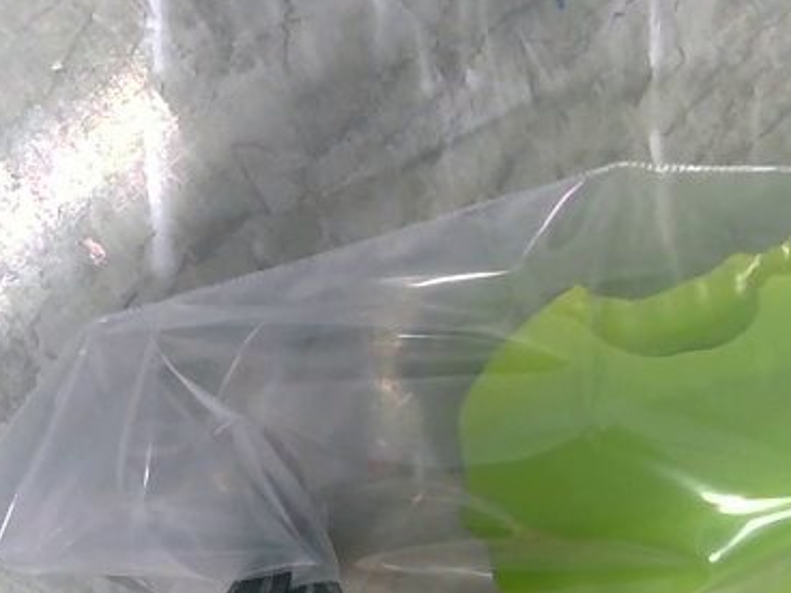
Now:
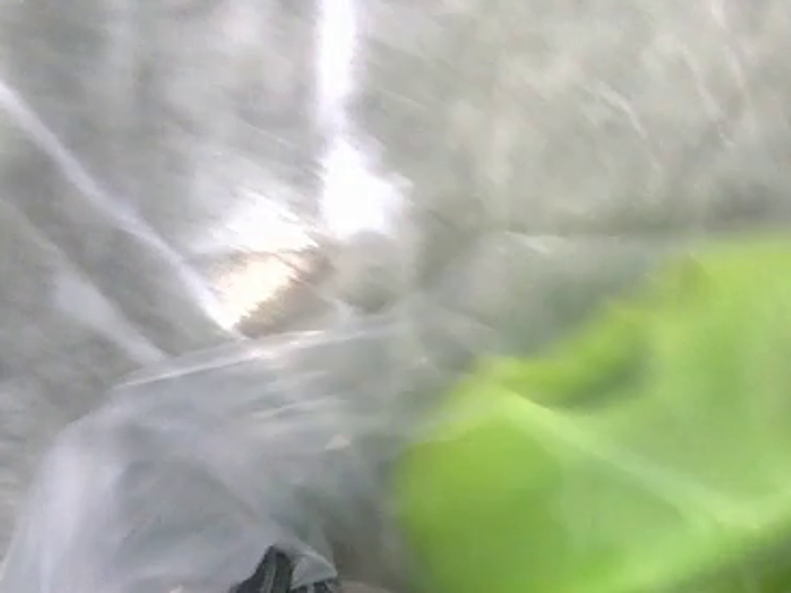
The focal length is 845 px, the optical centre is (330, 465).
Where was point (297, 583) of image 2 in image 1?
on the gripper
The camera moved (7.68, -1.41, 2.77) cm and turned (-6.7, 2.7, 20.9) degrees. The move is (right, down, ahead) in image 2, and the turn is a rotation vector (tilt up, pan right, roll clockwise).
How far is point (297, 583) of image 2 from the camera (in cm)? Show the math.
Same point in image 1: it moves with the camera, so can't triangulate
Estimated depth ≈ 12.3 cm
